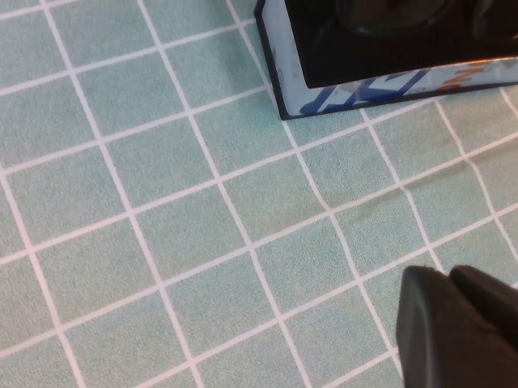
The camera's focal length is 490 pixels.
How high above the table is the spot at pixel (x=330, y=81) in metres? 0.036 m
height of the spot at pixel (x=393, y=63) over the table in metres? 0.035 m
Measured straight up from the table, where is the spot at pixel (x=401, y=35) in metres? 0.035 m
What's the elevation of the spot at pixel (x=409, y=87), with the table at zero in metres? 0.016 m
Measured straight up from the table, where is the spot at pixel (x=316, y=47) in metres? 0.035 m
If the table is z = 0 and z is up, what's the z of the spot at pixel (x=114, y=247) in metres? 0.000 m
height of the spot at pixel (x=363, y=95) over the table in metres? 0.017 m
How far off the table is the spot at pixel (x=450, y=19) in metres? 0.034 m
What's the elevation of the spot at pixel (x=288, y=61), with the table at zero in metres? 0.024 m
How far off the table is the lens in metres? 0.244 m
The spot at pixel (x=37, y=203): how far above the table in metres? 0.000 m
